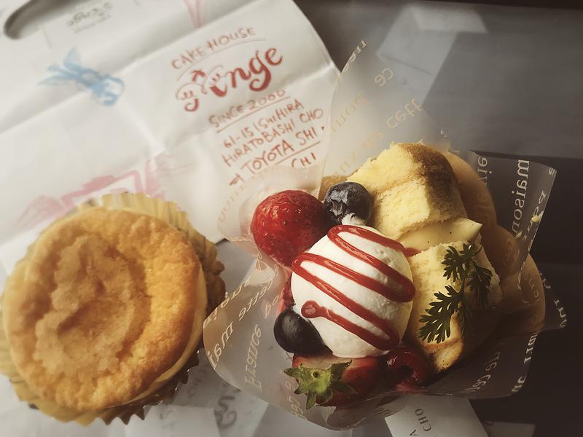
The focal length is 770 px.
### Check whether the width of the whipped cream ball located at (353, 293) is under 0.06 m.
Yes

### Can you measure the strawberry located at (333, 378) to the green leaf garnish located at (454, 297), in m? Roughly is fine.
About 0.04 m

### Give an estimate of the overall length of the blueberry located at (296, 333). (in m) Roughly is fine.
About 0.02 m

